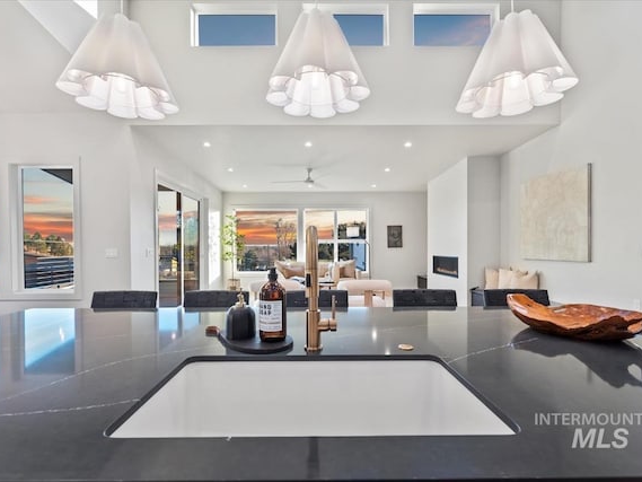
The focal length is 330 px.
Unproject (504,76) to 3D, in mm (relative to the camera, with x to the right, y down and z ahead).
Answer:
(870, -780, 1590)

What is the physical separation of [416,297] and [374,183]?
542cm

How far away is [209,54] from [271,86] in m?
2.60

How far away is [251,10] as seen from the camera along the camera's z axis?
3843 mm

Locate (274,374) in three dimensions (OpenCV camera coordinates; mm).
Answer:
(-140, 400, 991)

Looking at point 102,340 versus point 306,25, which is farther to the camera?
point 306,25

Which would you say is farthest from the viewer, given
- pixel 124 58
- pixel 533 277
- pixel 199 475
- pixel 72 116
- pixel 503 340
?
pixel 533 277

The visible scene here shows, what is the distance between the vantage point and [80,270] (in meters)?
3.73

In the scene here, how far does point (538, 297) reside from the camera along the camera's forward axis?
2.08 metres

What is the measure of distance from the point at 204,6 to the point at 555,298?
539 cm

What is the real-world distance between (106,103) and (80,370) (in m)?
1.51

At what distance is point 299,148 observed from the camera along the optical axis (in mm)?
4669

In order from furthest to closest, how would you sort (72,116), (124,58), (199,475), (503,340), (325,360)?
1. (72,116)
2. (124,58)
3. (503,340)
4. (325,360)
5. (199,475)

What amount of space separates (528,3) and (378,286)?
3920 millimetres

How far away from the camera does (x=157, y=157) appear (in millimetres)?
4435

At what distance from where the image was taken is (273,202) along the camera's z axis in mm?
8385

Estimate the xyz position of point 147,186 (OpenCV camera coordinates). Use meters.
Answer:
(-2.21, -0.69, 4.15)

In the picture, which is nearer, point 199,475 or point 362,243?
point 199,475

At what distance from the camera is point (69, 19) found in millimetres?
2895

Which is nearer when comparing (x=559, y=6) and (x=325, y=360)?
(x=325, y=360)

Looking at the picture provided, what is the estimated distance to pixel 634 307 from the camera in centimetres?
297

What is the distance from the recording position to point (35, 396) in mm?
730

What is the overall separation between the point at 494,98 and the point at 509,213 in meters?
3.66
